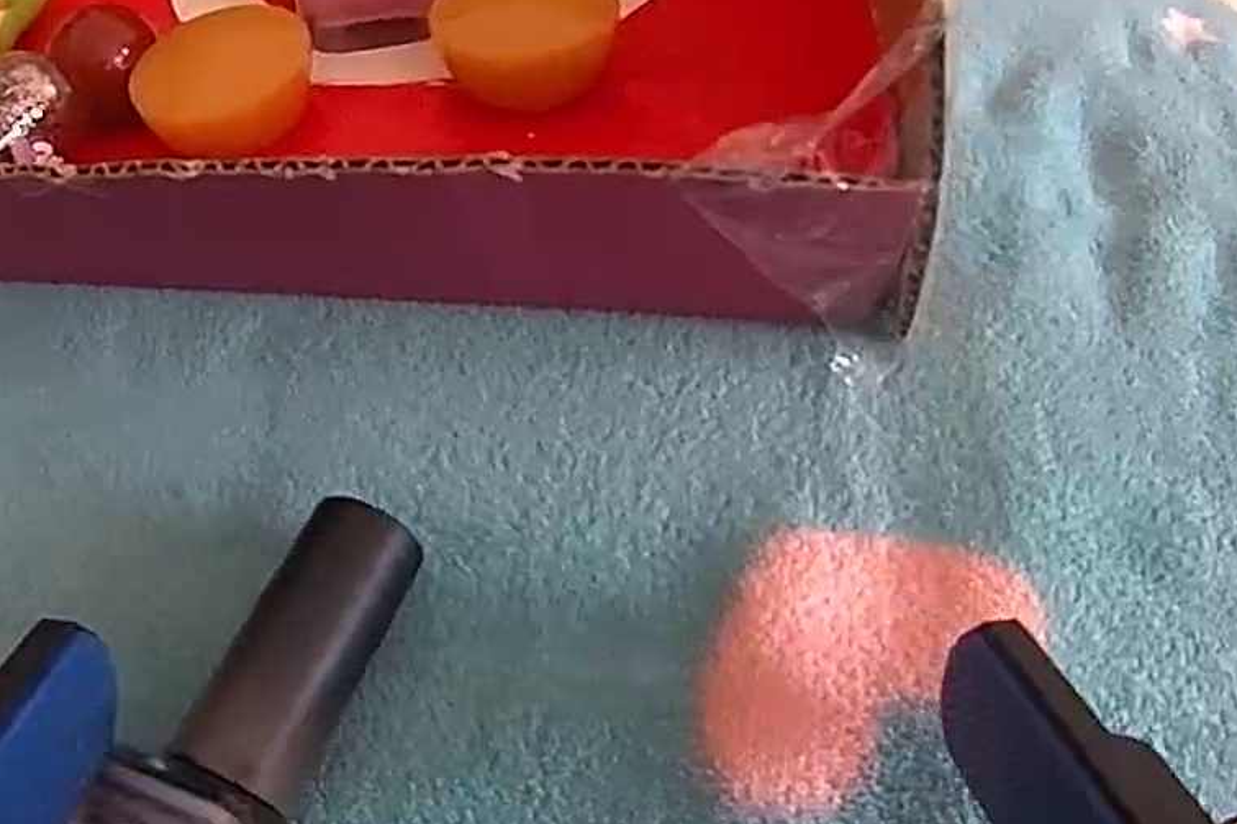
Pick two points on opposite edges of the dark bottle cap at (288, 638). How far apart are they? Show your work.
True size: about 1.5 cm
Opposite edges: (249, 617), (359, 676)
Apparent size = sqrt((359 - 249)^2 + (676 - 617)^2) = 125 px
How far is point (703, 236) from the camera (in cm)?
13.4
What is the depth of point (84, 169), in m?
0.135
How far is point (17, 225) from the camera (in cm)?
15.4
